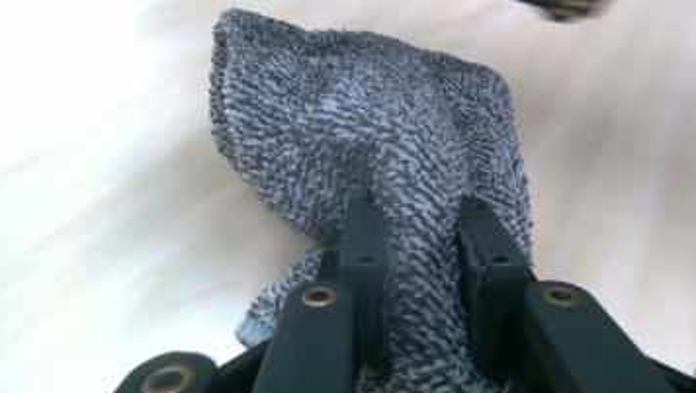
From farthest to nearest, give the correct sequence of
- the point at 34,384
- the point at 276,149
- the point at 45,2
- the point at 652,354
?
the point at 45,2
the point at 652,354
the point at 34,384
the point at 276,149

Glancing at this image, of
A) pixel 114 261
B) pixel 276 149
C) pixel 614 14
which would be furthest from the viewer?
pixel 614 14

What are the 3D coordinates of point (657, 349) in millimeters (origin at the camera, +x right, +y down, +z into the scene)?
(128, 63, 165)

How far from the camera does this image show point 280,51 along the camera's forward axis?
0.123m

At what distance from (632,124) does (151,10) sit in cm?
26.1

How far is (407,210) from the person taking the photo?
84mm

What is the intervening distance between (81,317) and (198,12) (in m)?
0.145

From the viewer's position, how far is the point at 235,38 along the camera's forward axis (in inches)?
5.09

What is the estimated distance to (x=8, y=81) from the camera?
168 millimetres

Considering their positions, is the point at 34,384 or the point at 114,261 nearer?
the point at 34,384

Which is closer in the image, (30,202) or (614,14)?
(30,202)

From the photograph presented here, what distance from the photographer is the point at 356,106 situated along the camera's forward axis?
9.6cm

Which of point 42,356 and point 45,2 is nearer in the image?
point 42,356

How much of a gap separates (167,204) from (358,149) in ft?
0.305

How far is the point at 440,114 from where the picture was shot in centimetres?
10.3

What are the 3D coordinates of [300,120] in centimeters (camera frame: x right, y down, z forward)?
(-1.1, -1.8, 10.1)

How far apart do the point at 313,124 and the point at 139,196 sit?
0.290ft

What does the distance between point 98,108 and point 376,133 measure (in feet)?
0.427

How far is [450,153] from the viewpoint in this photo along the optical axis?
9.5 centimetres

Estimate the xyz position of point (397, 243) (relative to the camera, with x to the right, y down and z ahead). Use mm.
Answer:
(10, 9, 81)

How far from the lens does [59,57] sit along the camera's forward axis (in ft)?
0.585

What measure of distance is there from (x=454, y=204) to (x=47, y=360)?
123 millimetres

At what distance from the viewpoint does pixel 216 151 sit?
0.560 feet
